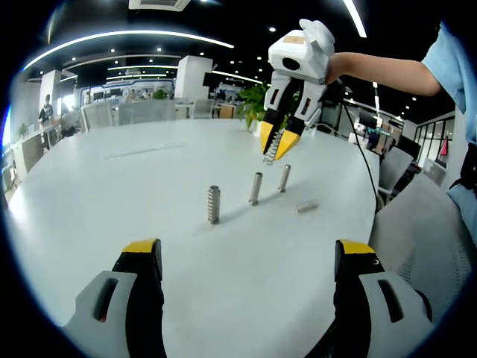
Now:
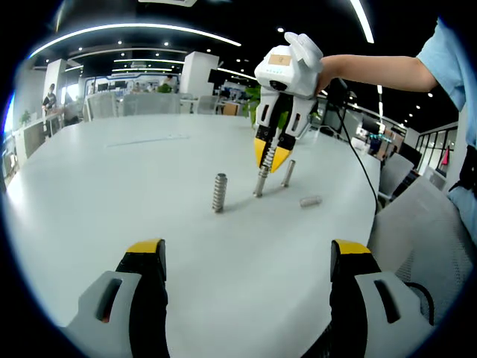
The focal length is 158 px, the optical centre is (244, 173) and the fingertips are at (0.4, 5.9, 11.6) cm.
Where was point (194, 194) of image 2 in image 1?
[190, 205]
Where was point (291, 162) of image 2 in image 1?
[287, 167]
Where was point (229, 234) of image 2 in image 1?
[226, 246]
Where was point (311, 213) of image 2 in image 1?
[309, 218]
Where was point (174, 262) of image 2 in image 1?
[172, 274]
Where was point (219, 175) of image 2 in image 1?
[212, 188]
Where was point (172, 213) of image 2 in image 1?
[168, 226]
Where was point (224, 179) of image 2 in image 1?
[217, 191]
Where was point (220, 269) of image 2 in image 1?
[218, 281]
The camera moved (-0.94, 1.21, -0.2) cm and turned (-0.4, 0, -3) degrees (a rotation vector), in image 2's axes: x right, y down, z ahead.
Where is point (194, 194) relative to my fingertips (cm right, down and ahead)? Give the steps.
In image 1: (190, 205)
Lens distortion: small
Without the rotation = (190, 205) rotated by (0.4, 0, 3) degrees = (189, 201)
Shift in y = 201 - 194 = 7 px, too small to triangulate
Estimated depth: about 24.5 cm
Right of the camera: about -8.0 cm
Down from the camera: about 3.3 cm
From the fingertips = (right, down, depth) - fingertips = (-8.0, 3.3, 24.5) - (0.4, 5.9, 11.6) = (-8.4, -2.6, 12.9) cm
Between the fingers? no
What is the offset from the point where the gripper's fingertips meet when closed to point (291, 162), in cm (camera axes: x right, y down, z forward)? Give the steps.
In image 1: (287, 167)
Lens distortion: small
Without the rotation = (287, 167) rotated by (0.4, 0, 3) degrees = (287, 168)
Shift in y = 168 - 162 = 6 px, too small to triangulate
Estimated depth: about 30.2 cm
Right of the camera: about 9.3 cm
Down from the camera: about -2.2 cm
From the fingertips = (right, down, depth) - fingertips = (9.3, -2.2, 30.2) - (0.4, 5.9, 11.6) = (8.9, -8.1, 18.6) cm
Between the fingers? no
